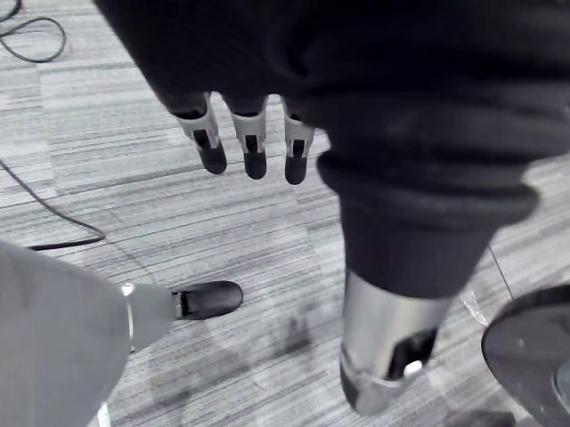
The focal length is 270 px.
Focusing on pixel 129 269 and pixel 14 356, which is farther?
pixel 129 269

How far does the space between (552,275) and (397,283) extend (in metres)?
1.001

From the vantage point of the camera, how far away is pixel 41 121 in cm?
55.4

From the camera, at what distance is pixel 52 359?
0.139 m

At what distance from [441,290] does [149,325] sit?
324mm

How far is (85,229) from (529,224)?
112.4 cm

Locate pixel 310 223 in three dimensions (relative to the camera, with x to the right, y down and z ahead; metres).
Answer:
(0.045, 0.004, 0.630)

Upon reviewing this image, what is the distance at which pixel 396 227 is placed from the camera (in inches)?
2.15

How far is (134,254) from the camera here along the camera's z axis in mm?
529

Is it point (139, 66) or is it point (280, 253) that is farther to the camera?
point (280, 253)

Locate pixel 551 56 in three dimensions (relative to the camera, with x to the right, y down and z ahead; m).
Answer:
(0.037, -0.024, 0.038)

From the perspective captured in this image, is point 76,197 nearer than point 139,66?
No

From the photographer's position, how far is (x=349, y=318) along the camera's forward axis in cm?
7.8

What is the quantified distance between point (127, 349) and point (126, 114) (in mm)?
558

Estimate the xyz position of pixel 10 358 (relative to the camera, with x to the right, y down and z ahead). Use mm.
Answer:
(-120, 58, 113)

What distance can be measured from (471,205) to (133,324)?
0.952 feet

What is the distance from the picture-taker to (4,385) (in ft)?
0.365

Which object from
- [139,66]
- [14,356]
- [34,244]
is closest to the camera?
[139,66]

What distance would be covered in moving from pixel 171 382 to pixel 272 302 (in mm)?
229

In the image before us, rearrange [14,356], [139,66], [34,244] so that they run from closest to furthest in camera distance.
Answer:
[139,66] → [14,356] → [34,244]

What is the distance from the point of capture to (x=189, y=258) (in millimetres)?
551

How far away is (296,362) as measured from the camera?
0.545m

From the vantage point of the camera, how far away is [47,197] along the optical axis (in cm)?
51.9
